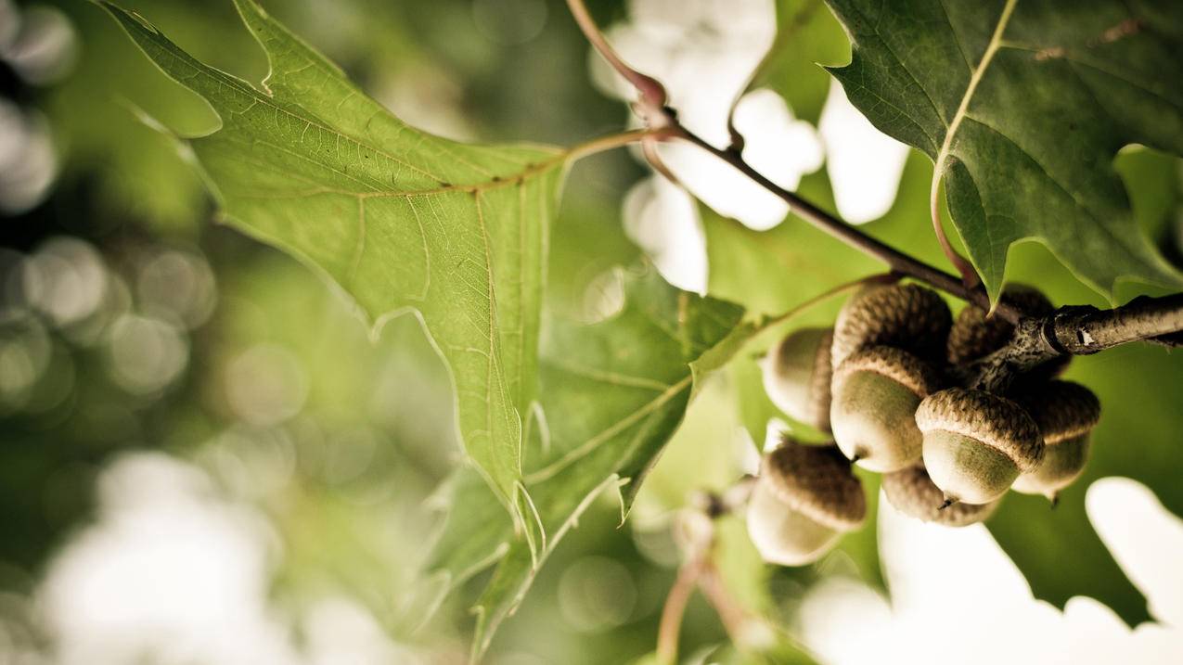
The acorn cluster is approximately 0.04 meters in width.
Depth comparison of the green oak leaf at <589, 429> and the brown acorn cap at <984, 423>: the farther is the green oak leaf.
